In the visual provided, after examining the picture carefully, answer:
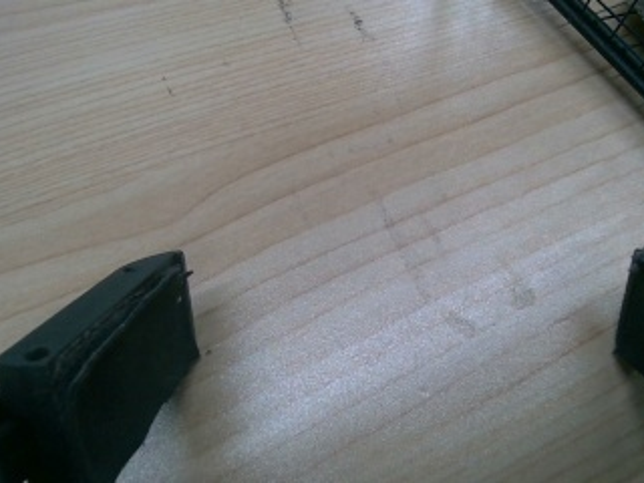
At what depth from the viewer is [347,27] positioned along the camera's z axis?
14.3cm

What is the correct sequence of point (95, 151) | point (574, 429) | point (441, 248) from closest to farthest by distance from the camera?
point (574, 429) → point (441, 248) → point (95, 151)

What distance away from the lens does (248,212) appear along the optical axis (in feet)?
0.374

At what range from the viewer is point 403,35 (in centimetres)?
14.0

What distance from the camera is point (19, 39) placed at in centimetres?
14.9

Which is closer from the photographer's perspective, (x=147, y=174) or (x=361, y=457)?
(x=361, y=457)

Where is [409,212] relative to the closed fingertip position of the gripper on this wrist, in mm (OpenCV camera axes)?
(3, -15, -2)

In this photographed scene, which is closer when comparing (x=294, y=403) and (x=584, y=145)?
(x=294, y=403)

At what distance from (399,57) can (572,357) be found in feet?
0.326

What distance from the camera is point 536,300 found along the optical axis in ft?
0.320

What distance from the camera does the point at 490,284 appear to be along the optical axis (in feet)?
0.329

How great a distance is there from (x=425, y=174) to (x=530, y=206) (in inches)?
1.11

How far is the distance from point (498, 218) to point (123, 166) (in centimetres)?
10.0

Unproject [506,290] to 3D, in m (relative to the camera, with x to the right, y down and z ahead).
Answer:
(0.043, 0.012, 0.099)

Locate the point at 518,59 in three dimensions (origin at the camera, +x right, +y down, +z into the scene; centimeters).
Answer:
(6.2, -5.7, 13.2)

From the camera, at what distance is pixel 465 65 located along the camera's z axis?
132 millimetres

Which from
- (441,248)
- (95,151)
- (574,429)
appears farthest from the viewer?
(95,151)

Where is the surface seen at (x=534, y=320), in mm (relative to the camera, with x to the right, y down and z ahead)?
(48, 18, 95)

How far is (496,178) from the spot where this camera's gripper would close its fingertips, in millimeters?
37

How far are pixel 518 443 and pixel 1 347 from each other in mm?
113

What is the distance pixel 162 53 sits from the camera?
0.142m

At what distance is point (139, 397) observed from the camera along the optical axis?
0.071 meters

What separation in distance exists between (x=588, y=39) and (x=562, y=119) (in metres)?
0.029

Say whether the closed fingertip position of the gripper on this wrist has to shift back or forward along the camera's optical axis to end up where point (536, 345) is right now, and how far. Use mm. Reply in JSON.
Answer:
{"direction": "back", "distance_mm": 19}

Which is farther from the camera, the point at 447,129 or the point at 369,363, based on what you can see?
the point at 447,129

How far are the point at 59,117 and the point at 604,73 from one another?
0.537ft

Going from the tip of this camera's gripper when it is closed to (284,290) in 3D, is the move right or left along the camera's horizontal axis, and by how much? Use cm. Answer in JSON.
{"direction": "left", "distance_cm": 2.8}
